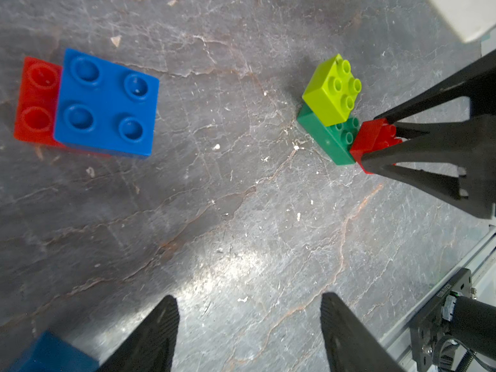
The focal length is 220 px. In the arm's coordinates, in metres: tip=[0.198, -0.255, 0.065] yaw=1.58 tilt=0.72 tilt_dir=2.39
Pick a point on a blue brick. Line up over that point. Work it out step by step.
Blue brick: pixel (106, 102)
Going straight down, the gripper lands at: (205, 269)
Offset right in the picture: about -0.054 m
Offset up in the picture: about 0.080 m
Picture right, in the arm's axes = (cos(yaw), sin(yaw)) = (cos(1.58), sin(1.58)) = (-0.009, 1.000)
Picture up, in the arm's axes = (-sin(yaw), cos(yaw)) = (-1.000, -0.009)
Move = offset right * picture right + offset up * picture up = -0.054 * (-0.009, 1.000) + 0.080 * (-1.000, -0.009) = (-0.080, -0.055) m
Goal = tip + move = (0.198, -0.255) + (-0.080, -0.055) = (0.118, -0.310) m
Distance to move = sqrt((-0.080)^2 + (-0.055)^2) = 0.097 m
Already lined up (within 0.02 m)? 0.097 >= 0.02, so no
